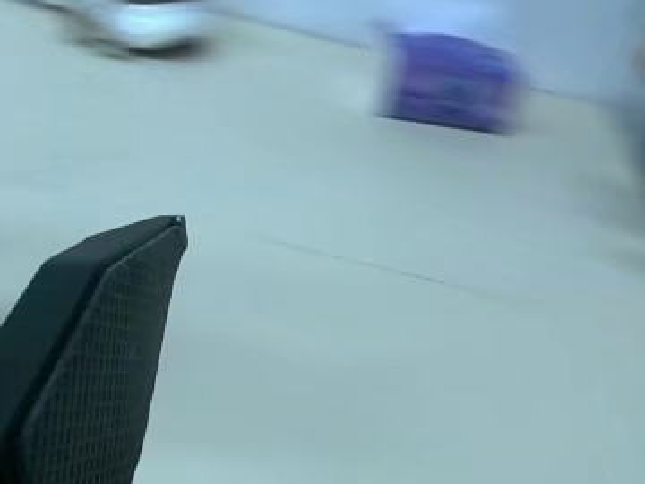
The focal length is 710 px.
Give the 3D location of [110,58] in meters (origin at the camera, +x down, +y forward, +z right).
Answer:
(-0.151, 0.576, -0.174)

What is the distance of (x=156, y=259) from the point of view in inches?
3.71

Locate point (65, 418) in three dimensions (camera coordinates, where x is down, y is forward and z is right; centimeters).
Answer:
(1.6, 6.7, -2.3)

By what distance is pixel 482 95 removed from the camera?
586 millimetres

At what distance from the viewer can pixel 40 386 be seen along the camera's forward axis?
6.4 centimetres

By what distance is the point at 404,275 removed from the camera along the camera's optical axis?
1.339 feet

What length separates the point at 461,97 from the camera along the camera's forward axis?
58.5 centimetres

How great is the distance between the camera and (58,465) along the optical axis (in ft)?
0.217

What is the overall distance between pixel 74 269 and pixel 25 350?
1.3 cm

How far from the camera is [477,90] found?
0.584 m

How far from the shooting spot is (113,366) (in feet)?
0.258

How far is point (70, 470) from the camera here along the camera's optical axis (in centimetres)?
6.9

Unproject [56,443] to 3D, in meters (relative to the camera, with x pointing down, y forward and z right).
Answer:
(0.018, 0.066, -0.024)
